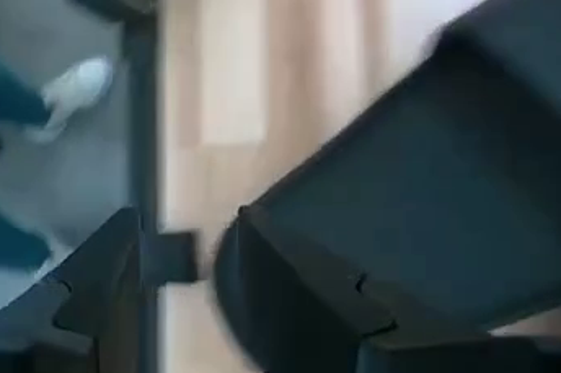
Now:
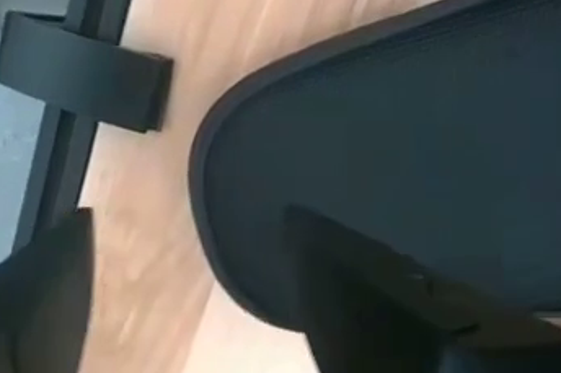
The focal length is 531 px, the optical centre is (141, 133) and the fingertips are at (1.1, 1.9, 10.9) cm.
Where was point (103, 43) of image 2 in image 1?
[150, 234]
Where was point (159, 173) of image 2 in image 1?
[207, 312]
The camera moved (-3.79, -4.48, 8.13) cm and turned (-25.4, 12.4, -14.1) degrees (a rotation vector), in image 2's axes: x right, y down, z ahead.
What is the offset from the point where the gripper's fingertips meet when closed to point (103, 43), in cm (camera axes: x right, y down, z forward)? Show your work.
Match in image 1: (150, 234)
Lens distortion: small
Corrected for the turn = (150, 234) rotated by (25.4, -12.4, 14.1) degrees = (36, -20)
Parallax in x = 36 − 103 = -67 px
Pixels from centre = 36 − 141 = -105 px
Depth = (focal length × move right − pixels from centre × move ahead) ÷ parallax = (531 × (-3.79) − (-105) × 8.13) ÷ (-67) = (-2012.49 − (-853.65)) ÷ (-67) = -1158.84 ÷ (-67) = 17.3 cm
Right of the camera = (x − centre x) × depth ÷ focal length = (103 − 141) × 17.3 ÷ 531 = -1.2 cm
Down from the camera = (y − centre y) × depth ÷ focal length = (43 − 133) × 17.3 ÷ 531 = -2.9 cm
From the fingertips = (right, down, depth) − fingertips = (-1.2, -2.9, 17.3) − (1.1, 1.9, 10.9) = (-2.3, -4.8, 6.4) cm
Would the fingertips close on that exact spot? no
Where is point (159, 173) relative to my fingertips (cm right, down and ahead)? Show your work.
Match in image 1: (207, 312)
Lens distortion: small
Corrected for the turn = (207, 312) rotated by (25.4, -12.4, 14.1) degrees = (75, 68)
Parallax in y = 68 − 173 = -105 px
Pixels from centre = 68 − 133 = -65 px
Depth = (focal length × move down − pixels from centre × move ahead) ÷ parallax = (531 × (-4.48) − (-65) × 8.13) ÷ (-105) = (-2378.88 − (-528.45)) ÷ (-105) = -1850.43 ÷ (-105) = 17.6 cm
Right of the camera = (x − centre x) × depth ÷ focal length = (159 − 141) × 17.6 ÷ 531 = 0.6 cm
Down from the camera = (y − centre y) × depth ÷ focal length = (173 − 133) × 17.6 ÷ 531 = 1.3 cm
From the fingertips = (right, down, depth) − fingertips = (0.6, 1.3, 17.6) − (1.1, 1.9, 10.9) = (-0.5, -0.6, 6.7) cm
Would the fingertips close on that exact spot? no
